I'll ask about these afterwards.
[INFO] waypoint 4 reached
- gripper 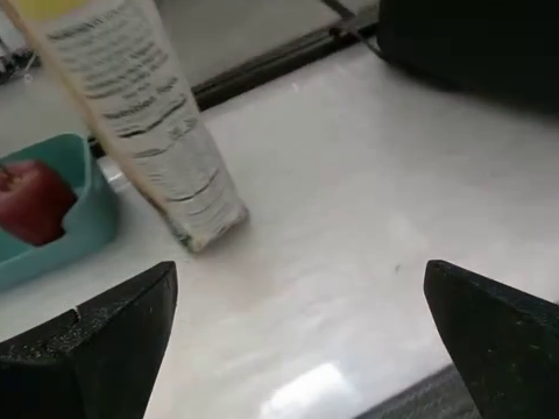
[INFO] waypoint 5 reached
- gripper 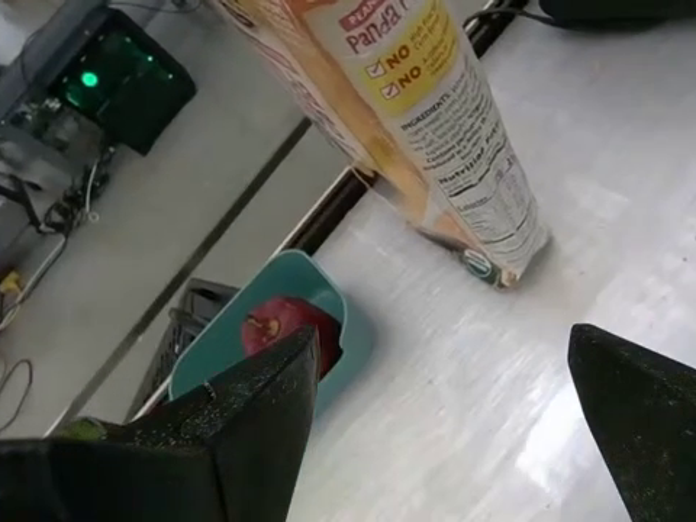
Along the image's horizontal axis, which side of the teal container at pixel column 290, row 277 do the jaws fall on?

right

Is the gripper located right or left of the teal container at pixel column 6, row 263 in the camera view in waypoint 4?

right

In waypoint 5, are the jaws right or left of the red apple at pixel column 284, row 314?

right

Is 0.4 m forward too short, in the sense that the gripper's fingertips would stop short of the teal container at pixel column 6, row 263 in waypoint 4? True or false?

false

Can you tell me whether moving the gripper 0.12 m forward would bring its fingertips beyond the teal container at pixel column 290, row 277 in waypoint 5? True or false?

false

